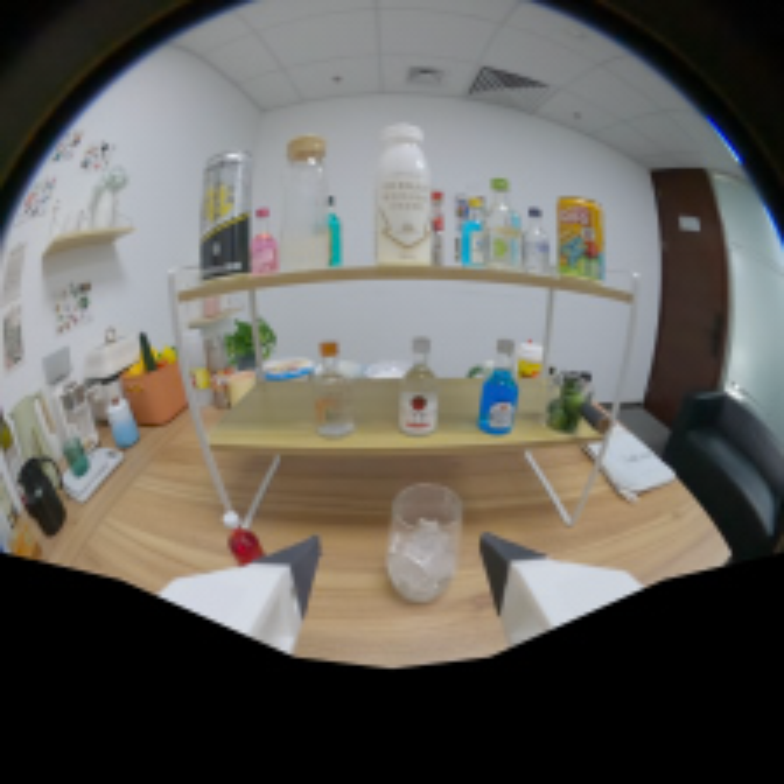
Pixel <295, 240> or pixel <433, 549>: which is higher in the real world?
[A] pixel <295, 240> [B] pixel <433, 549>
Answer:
[A]
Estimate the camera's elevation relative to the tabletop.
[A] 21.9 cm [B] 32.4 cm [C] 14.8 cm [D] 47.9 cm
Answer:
[B]
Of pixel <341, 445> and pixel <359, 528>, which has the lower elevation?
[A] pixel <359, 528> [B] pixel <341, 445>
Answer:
[A]
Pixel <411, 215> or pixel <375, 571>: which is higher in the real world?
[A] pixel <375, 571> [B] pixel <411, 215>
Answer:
[B]
